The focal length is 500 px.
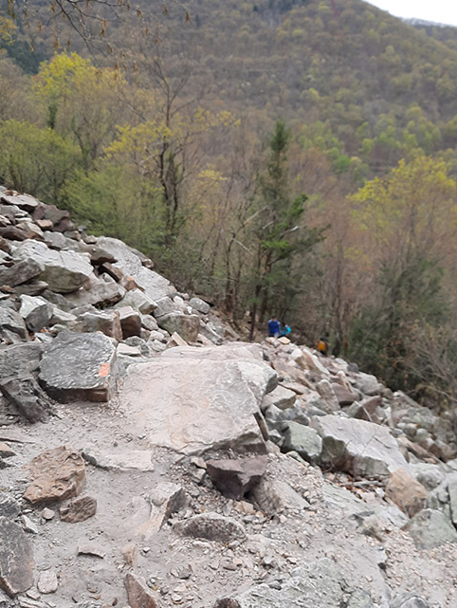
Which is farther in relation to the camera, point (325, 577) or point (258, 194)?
point (258, 194)

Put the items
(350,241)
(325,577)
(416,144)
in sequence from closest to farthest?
1. (325,577)
2. (350,241)
3. (416,144)

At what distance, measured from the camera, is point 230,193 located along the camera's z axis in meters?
15.9

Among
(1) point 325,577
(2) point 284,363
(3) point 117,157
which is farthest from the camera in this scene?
(3) point 117,157

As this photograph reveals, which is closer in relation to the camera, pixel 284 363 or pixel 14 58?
pixel 284 363

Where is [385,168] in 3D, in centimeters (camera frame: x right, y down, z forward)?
(1477, -1282, 4740)

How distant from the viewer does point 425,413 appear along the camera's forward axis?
11.4 metres

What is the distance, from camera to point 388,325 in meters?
14.7

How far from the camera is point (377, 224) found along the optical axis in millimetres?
20501

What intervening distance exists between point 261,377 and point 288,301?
12.0m

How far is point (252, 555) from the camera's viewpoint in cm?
273

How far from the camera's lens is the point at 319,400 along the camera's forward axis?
21.8 feet

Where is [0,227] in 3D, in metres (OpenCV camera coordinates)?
(-3.50, -1.18, 7.52)

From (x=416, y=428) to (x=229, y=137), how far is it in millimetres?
14908

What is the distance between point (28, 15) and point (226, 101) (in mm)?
45425

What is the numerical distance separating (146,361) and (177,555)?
2319mm

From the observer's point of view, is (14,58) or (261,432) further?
(14,58)

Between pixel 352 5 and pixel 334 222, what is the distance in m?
72.5

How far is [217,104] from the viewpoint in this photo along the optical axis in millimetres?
20331

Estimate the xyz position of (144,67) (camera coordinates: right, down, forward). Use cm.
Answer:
(-240, -675, 1398)

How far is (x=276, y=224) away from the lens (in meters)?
14.8

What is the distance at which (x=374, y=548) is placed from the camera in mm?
3175

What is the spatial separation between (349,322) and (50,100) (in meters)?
13.9
